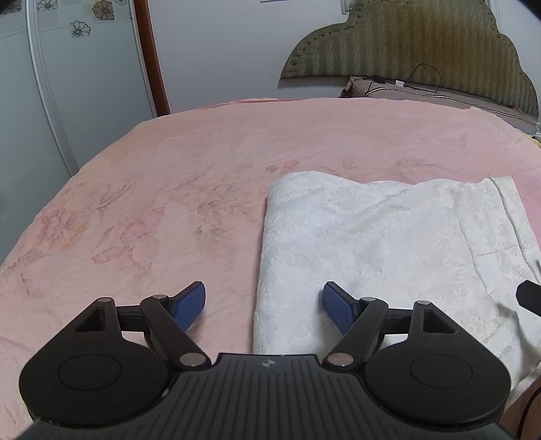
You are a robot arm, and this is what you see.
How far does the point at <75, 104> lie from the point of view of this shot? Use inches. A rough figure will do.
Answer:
28 inches
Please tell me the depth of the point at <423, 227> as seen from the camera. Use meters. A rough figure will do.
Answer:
0.18 meters
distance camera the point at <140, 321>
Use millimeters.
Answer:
89 millimeters
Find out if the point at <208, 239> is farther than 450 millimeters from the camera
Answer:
no
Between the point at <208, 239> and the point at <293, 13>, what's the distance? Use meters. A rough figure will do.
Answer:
1.35 meters
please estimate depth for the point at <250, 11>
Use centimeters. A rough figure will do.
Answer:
97 centimeters
